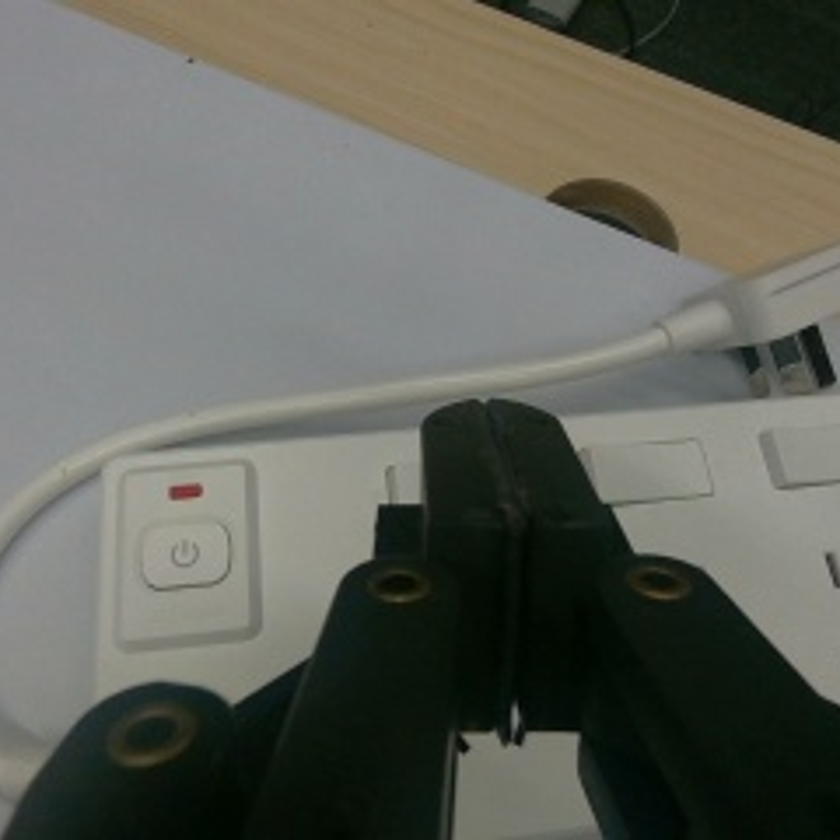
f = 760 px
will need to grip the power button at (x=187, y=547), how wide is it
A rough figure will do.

Around 2 centimeters.

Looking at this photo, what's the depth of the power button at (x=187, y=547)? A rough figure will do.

Around 16 centimeters.

